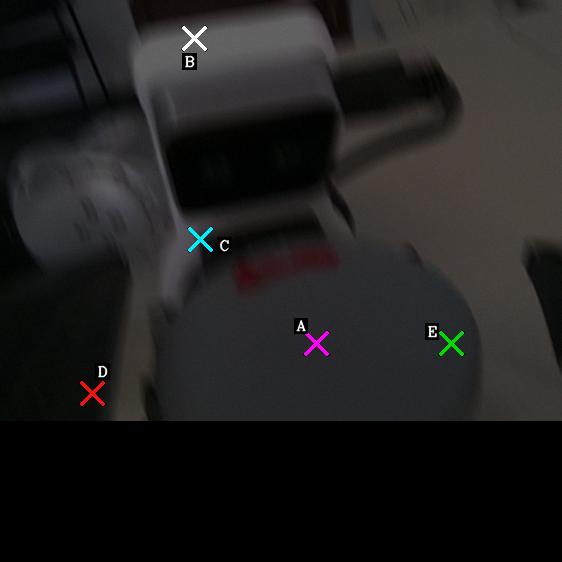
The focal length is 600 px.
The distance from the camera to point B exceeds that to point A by 50 mm.
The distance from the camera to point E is 79 mm.
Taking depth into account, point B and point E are 88 mm apart.
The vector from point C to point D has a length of 80 mm.
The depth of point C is 160 mm.
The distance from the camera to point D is 82 mm.
